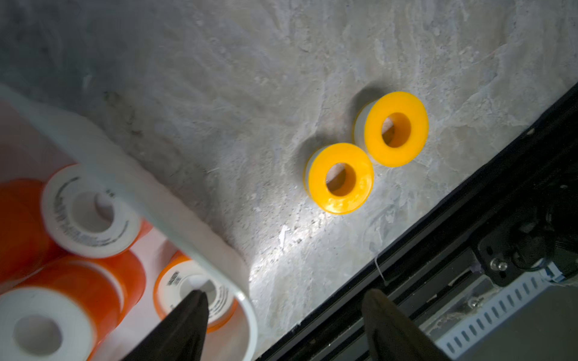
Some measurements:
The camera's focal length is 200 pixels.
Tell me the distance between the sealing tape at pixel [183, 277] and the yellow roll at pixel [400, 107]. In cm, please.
22.6 cm.
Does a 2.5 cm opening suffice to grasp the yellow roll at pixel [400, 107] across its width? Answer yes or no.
No.
